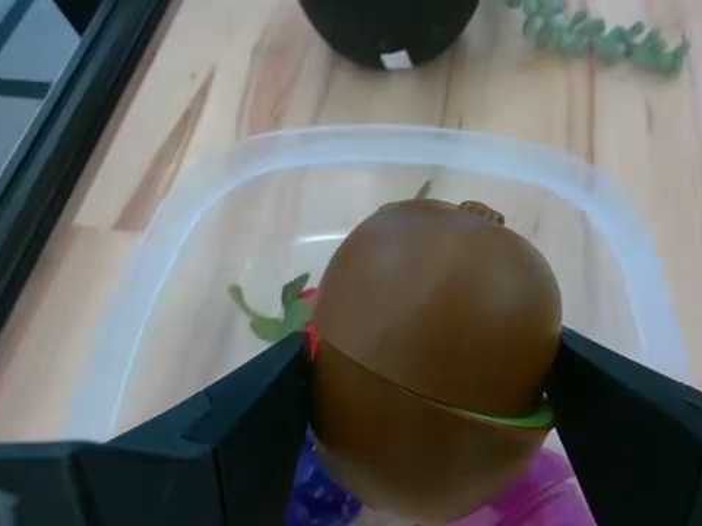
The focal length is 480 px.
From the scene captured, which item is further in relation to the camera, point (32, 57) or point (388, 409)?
point (32, 57)

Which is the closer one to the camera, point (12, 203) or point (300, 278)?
point (300, 278)

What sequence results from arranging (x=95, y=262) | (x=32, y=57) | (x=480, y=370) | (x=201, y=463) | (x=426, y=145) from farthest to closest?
(x=32, y=57)
(x=95, y=262)
(x=426, y=145)
(x=480, y=370)
(x=201, y=463)

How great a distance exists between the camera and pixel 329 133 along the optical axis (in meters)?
0.179

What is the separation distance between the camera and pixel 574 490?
0.115 meters

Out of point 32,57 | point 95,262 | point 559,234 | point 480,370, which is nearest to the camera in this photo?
point 480,370

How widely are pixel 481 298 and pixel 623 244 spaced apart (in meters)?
0.088

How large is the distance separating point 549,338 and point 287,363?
4.9 cm

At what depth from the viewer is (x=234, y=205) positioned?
220 mm

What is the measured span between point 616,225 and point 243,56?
21.4cm

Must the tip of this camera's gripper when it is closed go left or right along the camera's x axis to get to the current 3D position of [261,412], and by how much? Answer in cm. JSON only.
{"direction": "left", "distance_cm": 3.1}

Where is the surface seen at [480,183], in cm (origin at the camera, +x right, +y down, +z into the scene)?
(5.8, -3.6, 20.9)

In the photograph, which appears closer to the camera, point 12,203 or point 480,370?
point 480,370

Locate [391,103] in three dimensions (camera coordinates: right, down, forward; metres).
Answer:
(0.021, -0.081, 0.239)

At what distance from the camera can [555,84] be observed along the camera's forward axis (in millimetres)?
231

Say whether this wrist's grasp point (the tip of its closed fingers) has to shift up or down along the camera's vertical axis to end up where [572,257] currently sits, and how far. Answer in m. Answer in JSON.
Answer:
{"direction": "up", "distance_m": 0.022}

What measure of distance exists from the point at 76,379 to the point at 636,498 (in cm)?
20.1

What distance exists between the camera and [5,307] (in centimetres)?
21.3

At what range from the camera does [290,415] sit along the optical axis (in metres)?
0.087

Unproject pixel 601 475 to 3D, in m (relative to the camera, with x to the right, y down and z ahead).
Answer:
(0.043, 0.037, 0.078)

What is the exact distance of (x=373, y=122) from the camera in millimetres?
235

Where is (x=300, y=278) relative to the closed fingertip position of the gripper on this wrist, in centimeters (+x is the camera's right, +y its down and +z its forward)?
(-3.8, -1.4, 9.1)

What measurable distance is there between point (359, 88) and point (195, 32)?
0.358 feet

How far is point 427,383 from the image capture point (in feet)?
0.261

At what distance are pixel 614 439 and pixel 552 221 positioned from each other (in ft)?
0.459

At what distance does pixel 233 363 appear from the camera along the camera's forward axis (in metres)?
0.189

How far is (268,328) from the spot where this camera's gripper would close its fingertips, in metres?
0.098
